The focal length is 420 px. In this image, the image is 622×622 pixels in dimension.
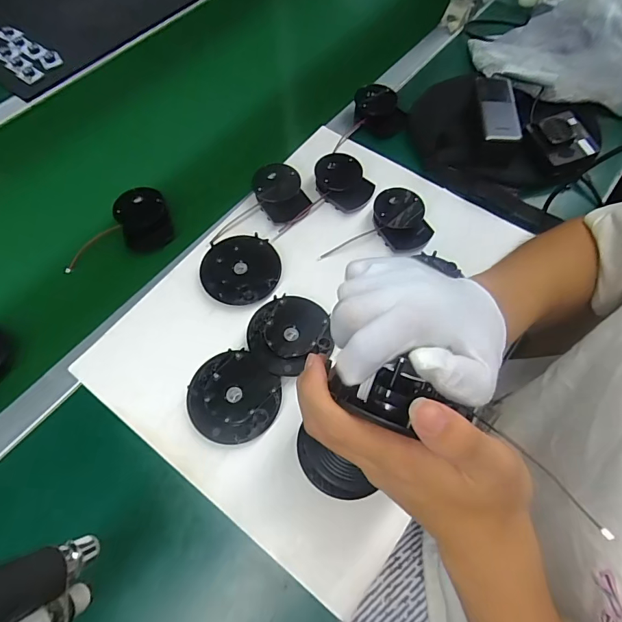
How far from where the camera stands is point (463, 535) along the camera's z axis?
0.236 m

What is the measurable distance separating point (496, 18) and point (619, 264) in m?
0.624

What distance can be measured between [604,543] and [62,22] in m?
1.117

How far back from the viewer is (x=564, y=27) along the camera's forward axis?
0.578 metres

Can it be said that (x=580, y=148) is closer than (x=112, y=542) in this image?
No

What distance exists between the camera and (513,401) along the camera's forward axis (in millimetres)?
423

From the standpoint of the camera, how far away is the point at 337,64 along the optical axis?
87.8cm

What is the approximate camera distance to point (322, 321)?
1.555ft

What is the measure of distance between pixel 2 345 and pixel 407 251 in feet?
1.583

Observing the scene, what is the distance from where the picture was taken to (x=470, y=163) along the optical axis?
57.0 centimetres

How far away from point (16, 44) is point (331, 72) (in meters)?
0.591

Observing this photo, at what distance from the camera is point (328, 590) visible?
378 mm

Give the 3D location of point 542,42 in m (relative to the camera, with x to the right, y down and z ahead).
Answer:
(0.337, -0.392, 0.601)

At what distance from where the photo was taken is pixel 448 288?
27.7cm

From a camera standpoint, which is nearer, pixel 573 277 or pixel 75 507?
pixel 573 277

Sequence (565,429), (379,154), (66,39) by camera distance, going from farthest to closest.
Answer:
(66,39) → (379,154) → (565,429)

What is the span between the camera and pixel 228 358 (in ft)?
1.473

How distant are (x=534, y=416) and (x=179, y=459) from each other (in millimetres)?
343

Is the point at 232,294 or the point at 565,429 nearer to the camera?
the point at 565,429

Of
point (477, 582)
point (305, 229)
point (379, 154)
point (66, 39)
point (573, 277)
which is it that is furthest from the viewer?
point (66, 39)

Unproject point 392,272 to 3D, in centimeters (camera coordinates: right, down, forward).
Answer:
(5.1, -2.4, 26.3)

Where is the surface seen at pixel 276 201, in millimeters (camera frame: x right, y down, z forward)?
(-44, -140, 532)

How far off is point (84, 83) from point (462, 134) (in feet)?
2.136
